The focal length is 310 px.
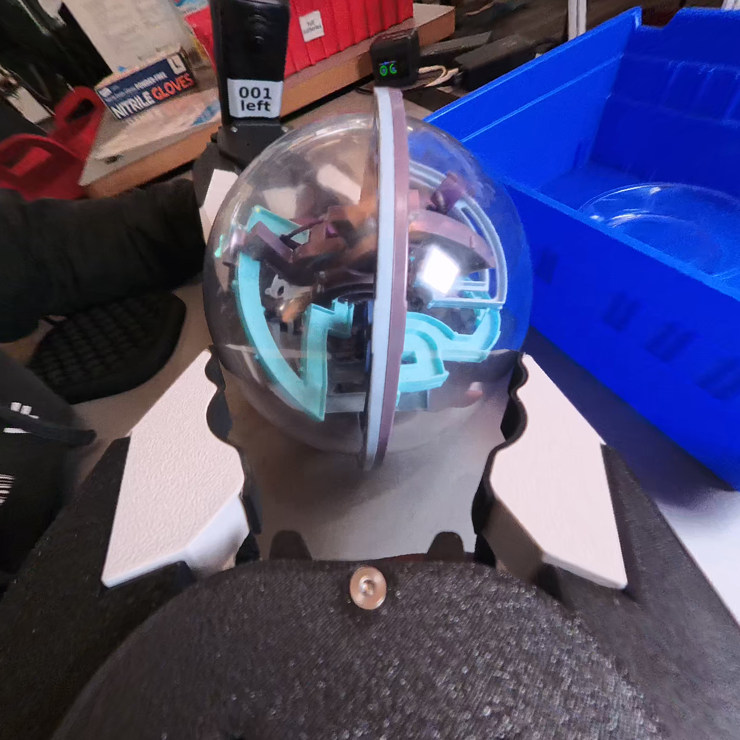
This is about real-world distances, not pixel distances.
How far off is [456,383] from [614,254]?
9.5 cm

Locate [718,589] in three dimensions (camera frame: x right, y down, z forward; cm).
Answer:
(15.4, 9.7, 13.7)

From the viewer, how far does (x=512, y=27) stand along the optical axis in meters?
2.566

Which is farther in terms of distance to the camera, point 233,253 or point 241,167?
point 241,167

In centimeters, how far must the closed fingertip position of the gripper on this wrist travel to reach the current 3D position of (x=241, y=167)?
18.5

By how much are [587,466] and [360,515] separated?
0.146m

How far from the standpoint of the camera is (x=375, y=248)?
0.094 meters

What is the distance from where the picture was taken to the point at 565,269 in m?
0.165

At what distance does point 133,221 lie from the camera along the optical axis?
1.073 ft

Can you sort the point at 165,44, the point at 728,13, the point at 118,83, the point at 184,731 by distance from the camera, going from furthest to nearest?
the point at 165,44 → the point at 118,83 → the point at 728,13 → the point at 184,731

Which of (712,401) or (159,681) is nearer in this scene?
(159,681)

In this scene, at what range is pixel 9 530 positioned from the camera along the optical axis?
208mm

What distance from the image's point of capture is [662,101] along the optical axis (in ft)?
0.812

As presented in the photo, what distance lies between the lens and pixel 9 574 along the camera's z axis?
0.662ft

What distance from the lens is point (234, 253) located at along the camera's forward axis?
0.362ft

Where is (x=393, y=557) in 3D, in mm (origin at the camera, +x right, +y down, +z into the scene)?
(13, 105, 174)

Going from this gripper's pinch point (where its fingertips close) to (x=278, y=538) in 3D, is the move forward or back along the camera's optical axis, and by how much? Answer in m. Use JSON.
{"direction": "back", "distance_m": 0.093}

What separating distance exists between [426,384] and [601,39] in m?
0.337

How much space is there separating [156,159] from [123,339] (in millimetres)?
428

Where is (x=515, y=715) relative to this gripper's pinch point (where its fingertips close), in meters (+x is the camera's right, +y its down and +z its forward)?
(0.018, 0.057, -0.115)

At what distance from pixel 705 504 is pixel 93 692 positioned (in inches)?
9.22

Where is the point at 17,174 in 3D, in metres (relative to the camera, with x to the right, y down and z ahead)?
(-0.866, -0.482, 0.763)

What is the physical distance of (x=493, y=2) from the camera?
2.938 m

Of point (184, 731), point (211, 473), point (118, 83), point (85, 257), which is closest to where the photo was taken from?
point (184, 731)

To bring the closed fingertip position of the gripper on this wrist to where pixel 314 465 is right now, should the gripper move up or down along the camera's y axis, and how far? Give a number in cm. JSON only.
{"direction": "down", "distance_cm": 8.1}

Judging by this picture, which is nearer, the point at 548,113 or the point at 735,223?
the point at 735,223

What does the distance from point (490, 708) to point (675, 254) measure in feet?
1.029
